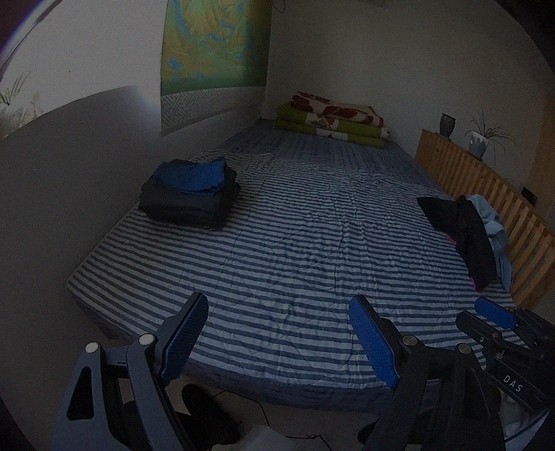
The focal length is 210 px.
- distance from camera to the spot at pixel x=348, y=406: 31.5 centimeters.
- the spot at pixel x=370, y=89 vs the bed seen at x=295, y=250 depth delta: 99.0 centimeters.
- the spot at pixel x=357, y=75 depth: 145.0 centimeters.
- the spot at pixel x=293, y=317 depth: 36.8 centimeters.
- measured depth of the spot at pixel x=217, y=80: 87.7 centimeters.
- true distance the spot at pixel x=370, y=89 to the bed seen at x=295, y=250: 187.5 centimeters.
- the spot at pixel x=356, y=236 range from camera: 55.6 centimeters.
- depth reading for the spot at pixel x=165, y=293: 38.1 centimeters.
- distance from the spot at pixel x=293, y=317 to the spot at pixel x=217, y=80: 114.1 centimeters.
